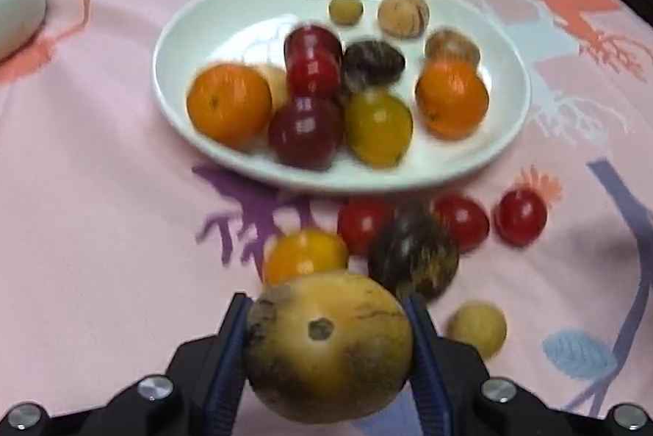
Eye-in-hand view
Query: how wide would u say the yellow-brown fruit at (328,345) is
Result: 3.8 cm
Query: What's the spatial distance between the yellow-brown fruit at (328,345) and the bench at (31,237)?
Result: 20.8 cm
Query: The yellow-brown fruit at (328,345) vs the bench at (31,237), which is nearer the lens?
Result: the yellow-brown fruit
